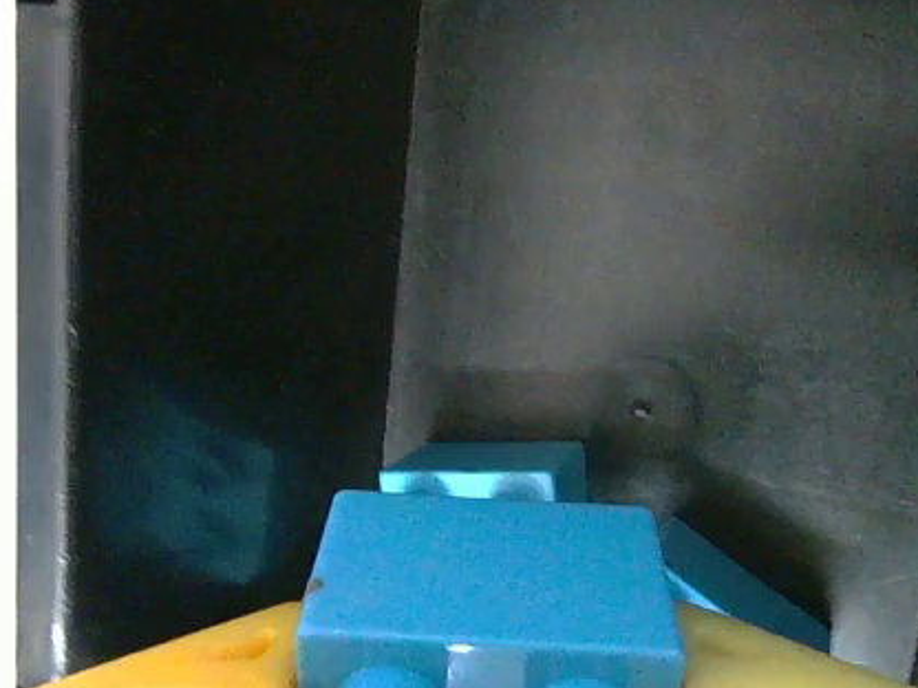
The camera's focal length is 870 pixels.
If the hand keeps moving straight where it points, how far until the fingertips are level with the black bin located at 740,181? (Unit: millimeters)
Roughly 66mm.
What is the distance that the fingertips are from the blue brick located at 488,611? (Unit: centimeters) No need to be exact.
Roughly 2cm.
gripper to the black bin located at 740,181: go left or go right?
Right.
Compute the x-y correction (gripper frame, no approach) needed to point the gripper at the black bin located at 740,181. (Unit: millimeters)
41mm to the right, 32mm up.
